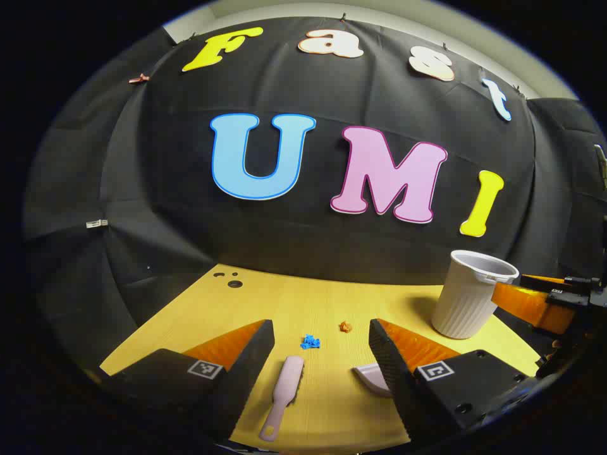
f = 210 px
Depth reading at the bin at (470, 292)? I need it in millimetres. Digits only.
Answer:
319
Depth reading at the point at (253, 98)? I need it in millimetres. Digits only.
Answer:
456
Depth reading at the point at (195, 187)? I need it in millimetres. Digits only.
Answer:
575
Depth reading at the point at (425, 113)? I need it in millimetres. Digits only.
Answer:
431
